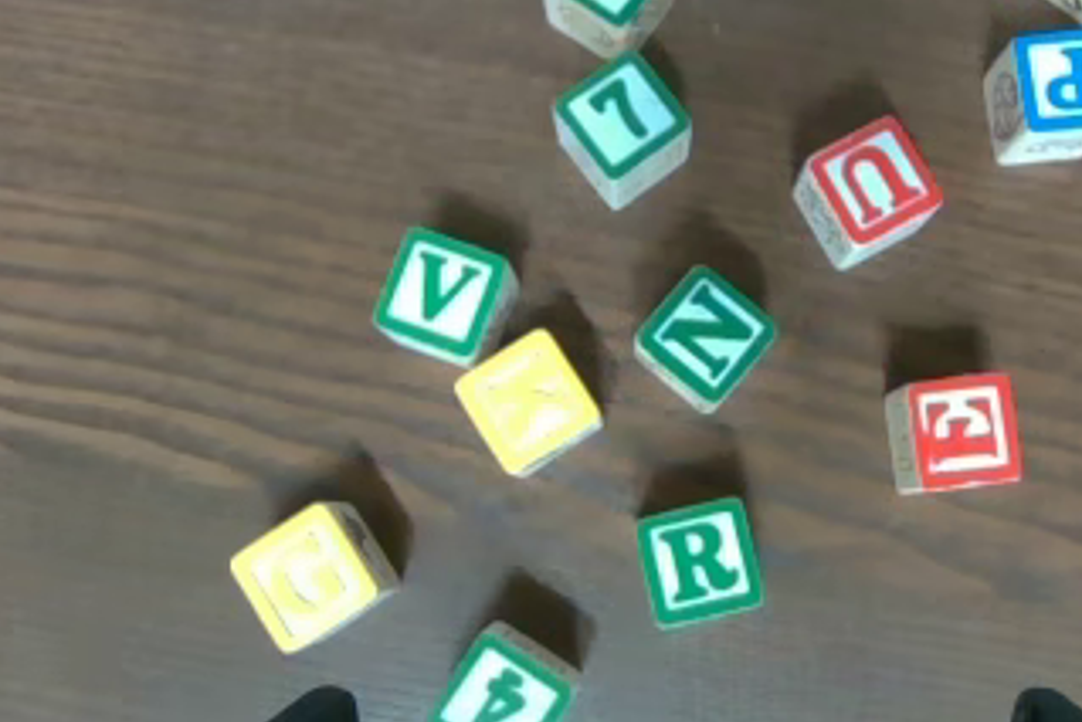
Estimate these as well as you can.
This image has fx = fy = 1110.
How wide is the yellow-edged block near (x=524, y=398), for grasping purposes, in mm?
Around 29 millimetres
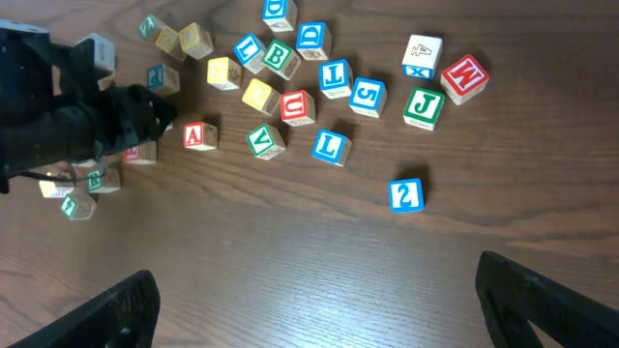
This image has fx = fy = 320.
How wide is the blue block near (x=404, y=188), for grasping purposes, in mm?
Around 29 millimetres
